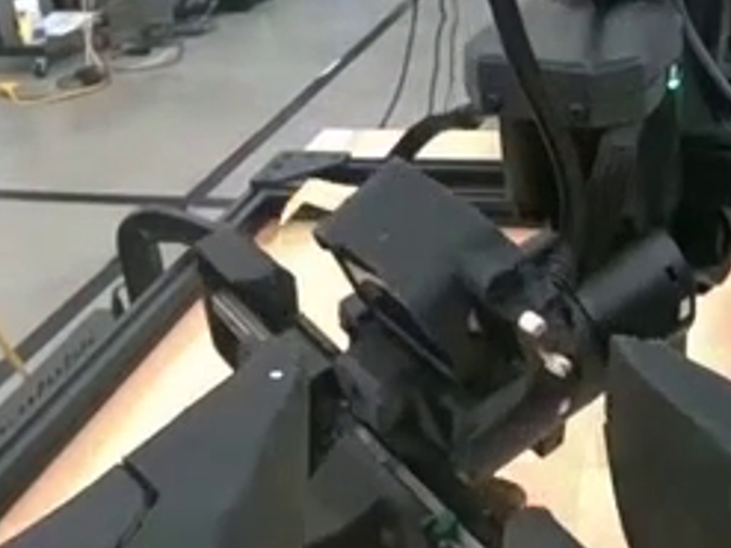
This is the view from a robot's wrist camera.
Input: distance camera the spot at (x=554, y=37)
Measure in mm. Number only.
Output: 277
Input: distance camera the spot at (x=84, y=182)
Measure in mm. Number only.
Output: 3064
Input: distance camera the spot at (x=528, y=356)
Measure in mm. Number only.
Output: 258
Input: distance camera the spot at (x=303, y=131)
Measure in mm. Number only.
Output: 3258
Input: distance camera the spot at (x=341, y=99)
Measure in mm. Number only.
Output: 3480
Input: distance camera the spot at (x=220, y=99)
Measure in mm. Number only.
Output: 3663
